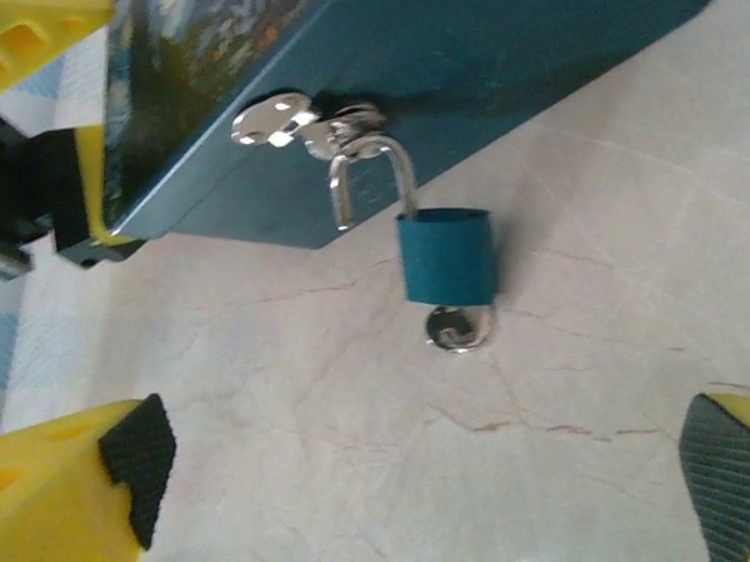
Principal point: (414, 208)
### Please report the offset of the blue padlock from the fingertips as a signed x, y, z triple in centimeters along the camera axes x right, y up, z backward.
(0.7, 2.2, -5.2)

